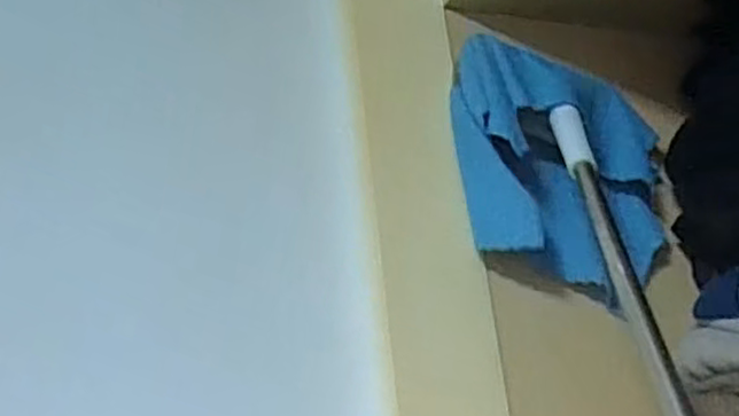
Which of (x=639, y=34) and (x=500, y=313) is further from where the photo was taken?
(x=639, y=34)

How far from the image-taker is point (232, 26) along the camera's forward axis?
818 millimetres

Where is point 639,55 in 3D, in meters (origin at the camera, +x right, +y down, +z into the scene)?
(0.313, -0.177, 0.951)

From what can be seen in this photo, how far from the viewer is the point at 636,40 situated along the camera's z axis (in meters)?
0.951

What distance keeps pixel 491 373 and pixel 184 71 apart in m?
0.391

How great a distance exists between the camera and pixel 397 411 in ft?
2.068

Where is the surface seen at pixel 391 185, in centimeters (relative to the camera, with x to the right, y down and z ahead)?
(1.9, -2.0, 70.7)

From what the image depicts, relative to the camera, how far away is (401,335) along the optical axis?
0.649 m

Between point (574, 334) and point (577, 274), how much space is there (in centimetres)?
5.4

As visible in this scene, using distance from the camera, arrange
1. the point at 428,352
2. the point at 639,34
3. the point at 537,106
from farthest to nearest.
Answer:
the point at 639,34
the point at 537,106
the point at 428,352

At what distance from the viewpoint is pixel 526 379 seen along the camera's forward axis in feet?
2.210

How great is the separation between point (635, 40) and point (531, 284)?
0.393 meters

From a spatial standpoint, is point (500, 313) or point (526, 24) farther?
point (526, 24)

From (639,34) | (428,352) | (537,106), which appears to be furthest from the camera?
(639,34)

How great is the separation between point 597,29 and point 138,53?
523mm

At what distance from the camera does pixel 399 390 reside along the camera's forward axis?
0.635m

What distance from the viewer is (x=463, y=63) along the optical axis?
769 millimetres

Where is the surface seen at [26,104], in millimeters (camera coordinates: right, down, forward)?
(-279, -84, 672)

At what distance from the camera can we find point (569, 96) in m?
0.759

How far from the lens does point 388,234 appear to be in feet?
2.242

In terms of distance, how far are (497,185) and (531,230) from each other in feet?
0.158

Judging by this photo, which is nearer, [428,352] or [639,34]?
[428,352]

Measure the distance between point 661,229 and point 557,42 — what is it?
11.55 inches
